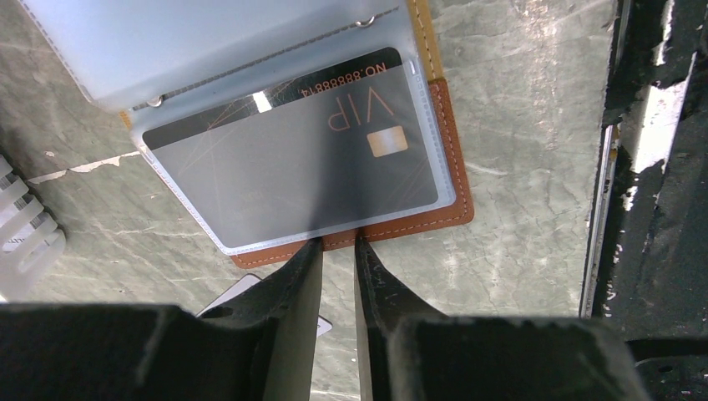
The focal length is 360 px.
Which way the brown leather card holder located at x=418, y=226 moves to reach the dark grey VIP credit card located at x=301, y=159, left or right in the image: left.
Considering only the image's vertical axis, the way the brown leather card holder located at x=418, y=226 lies from the dark grey VIP credit card located at x=301, y=159 is down.
